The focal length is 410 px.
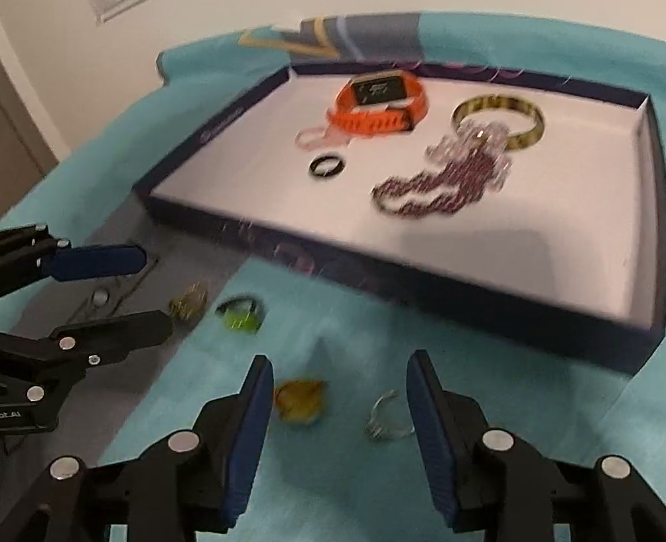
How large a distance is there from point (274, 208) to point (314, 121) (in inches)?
3.95

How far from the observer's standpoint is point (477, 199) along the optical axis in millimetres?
195

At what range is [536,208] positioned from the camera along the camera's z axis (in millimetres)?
185

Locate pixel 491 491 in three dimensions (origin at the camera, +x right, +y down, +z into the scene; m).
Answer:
(0.030, 0.042, 0.065)

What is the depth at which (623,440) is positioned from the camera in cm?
10.5

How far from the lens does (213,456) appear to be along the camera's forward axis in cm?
7.6

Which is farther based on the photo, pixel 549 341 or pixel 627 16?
pixel 627 16

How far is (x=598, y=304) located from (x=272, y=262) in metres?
0.15

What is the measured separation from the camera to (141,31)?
1.792 ft

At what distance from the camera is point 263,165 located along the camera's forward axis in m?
0.27

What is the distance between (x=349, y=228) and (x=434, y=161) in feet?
0.22

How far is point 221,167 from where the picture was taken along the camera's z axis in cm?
28.4

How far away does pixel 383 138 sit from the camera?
25.9 centimetres

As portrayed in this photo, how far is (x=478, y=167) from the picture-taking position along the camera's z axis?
190 mm

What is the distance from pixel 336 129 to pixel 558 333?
0.658ft

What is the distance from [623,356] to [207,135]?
292mm

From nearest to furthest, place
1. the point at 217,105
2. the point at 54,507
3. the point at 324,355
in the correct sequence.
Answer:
the point at 54,507 → the point at 324,355 → the point at 217,105

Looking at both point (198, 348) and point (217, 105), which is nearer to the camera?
point (198, 348)

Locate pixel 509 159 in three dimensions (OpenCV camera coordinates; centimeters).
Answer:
(10.2, -6.4, 21.3)

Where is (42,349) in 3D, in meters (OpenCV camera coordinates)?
(-0.113, 0.030, 0.126)

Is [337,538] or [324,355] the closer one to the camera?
[337,538]

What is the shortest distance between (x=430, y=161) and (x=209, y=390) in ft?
0.57

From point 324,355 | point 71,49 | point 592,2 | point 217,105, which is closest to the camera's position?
point 324,355
